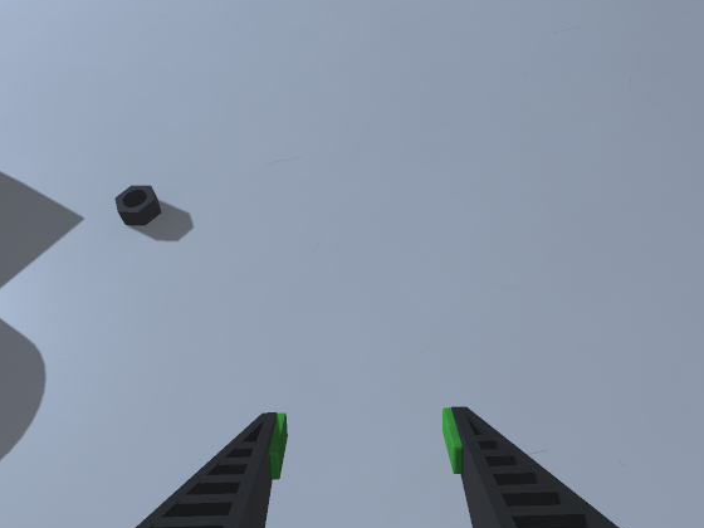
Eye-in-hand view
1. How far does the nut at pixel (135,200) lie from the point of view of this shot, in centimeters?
The depth is 33.2cm.
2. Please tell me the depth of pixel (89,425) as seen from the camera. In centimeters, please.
Around 25.4cm.
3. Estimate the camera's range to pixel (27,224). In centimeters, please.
The depth is 33.6cm.
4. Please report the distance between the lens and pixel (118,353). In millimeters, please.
About 275mm.
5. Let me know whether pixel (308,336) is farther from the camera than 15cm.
Yes
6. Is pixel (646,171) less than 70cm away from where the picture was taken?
Yes
